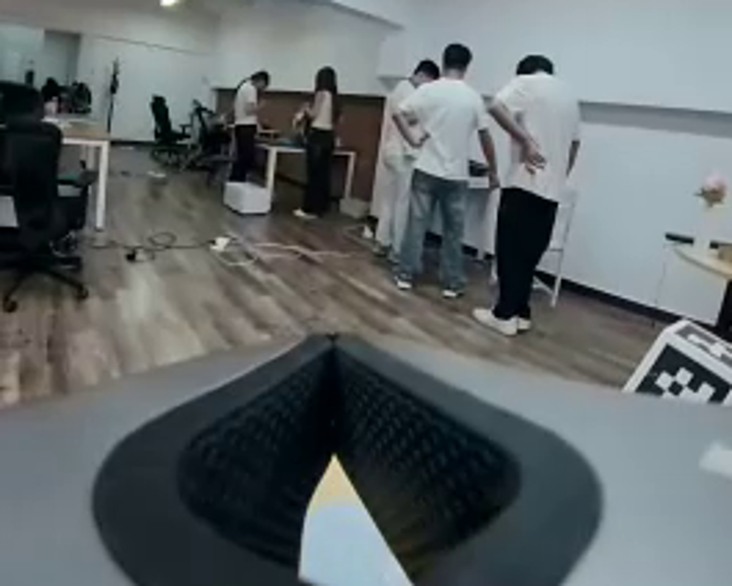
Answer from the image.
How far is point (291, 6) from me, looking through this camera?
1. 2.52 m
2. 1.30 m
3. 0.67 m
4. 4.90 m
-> 4. 4.90 m
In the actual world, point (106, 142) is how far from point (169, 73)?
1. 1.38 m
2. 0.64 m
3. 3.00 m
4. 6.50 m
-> 3. 3.00 m
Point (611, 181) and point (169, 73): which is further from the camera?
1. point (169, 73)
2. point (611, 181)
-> 1. point (169, 73)
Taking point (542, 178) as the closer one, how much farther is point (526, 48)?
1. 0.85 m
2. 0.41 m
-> 1. 0.85 m
